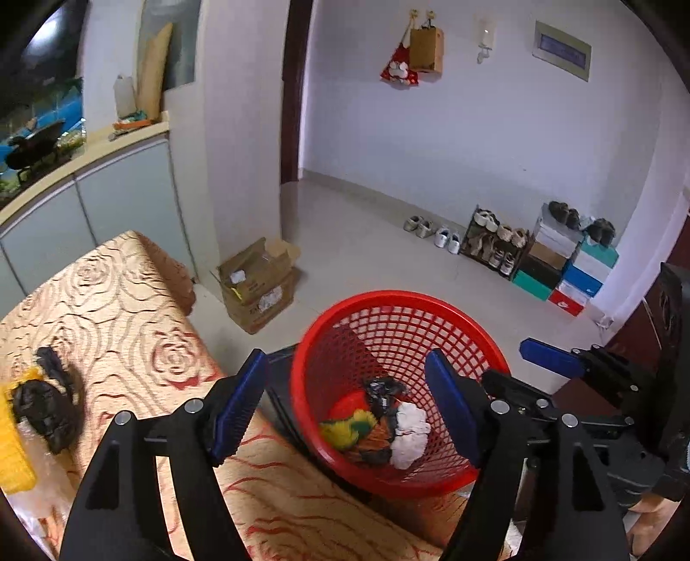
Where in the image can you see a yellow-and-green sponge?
[347, 430]

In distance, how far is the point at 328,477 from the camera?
0.483 ft

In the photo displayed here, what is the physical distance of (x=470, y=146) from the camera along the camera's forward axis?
1.398 meters

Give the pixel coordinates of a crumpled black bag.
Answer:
(43, 410)

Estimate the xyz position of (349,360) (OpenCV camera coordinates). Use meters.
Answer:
(0.006, 0.090, 0.318)

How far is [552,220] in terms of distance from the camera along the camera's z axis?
1185 mm

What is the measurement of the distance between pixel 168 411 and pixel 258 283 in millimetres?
801

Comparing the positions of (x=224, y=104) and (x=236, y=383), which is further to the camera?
(x=224, y=104)

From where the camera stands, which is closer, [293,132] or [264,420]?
[264,420]

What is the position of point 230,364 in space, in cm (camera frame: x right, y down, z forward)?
(-43.2, 29.0, 90.7)

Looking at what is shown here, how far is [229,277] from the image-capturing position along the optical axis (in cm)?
95.1

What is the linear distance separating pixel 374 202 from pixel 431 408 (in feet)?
6.183

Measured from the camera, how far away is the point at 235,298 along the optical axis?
902 mm

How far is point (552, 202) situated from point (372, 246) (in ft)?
3.950

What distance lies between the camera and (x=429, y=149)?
1.567 metres

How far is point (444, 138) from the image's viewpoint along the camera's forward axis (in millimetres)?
1463

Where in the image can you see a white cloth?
(410,436)

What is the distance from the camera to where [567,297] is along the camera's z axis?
1.254m

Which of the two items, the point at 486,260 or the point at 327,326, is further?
the point at 486,260

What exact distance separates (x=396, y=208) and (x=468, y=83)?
43.00 inches
